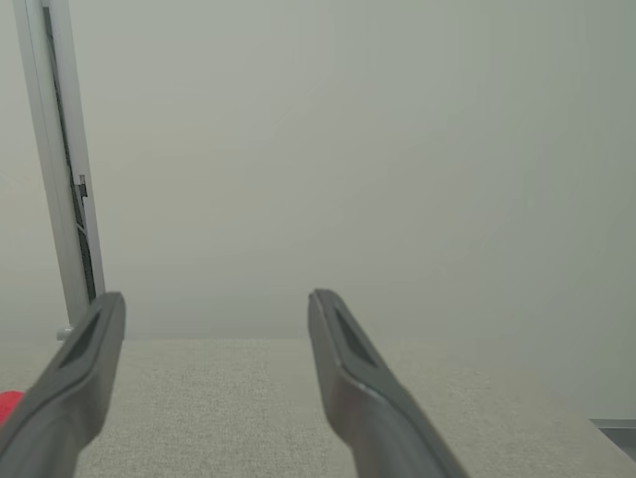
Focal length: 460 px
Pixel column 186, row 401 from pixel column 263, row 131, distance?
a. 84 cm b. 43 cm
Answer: b. 43 cm
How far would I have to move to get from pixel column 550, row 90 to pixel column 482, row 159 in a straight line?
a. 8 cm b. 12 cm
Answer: b. 12 cm
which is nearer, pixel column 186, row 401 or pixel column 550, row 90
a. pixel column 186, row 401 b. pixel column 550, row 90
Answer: a. pixel column 186, row 401
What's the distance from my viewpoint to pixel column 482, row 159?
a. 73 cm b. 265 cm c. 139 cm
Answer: a. 73 cm
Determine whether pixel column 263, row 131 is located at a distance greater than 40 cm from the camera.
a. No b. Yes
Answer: b. Yes
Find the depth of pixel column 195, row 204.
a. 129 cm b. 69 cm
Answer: b. 69 cm
